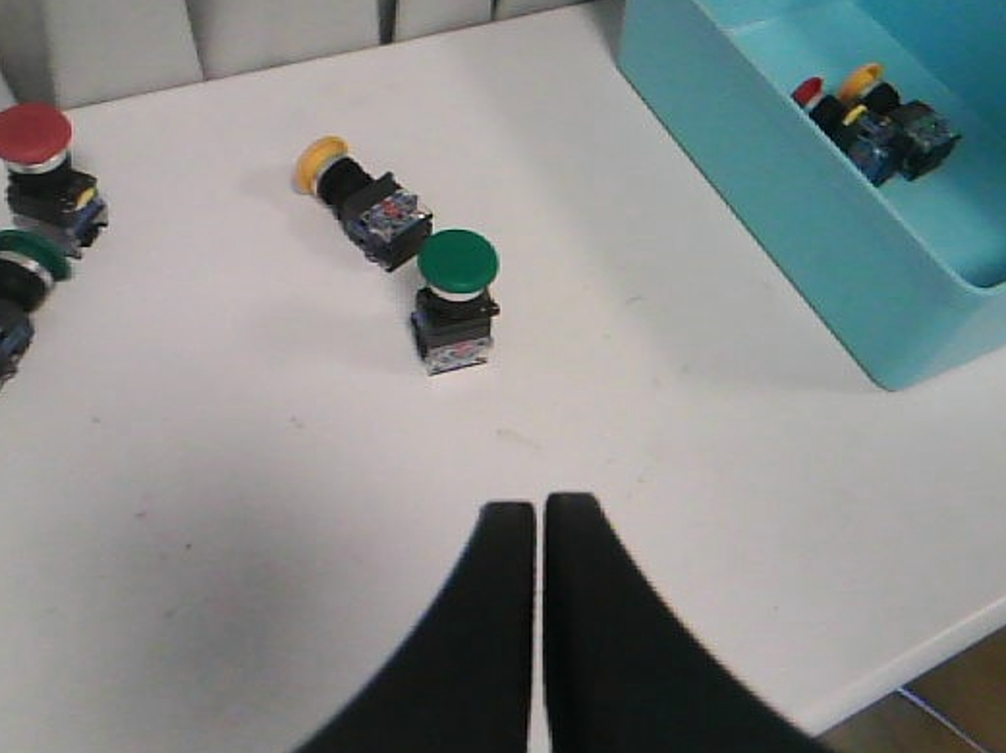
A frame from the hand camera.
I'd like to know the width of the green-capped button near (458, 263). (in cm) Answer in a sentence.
The width of the green-capped button near (458, 263) is 3.7 centimetres.
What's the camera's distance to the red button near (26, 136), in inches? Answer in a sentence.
Looking through the camera, the red button near (26, 136) is about 17.6 inches away.
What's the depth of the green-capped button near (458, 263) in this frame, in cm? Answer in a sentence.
From the viewpoint of this photo, the green-capped button near (458, 263) is 44.1 centimetres away.
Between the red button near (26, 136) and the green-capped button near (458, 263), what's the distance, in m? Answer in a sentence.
Measured in 3D, the distance from the red button near (26, 136) to the green-capped button near (458, 263) is 0.212 metres.
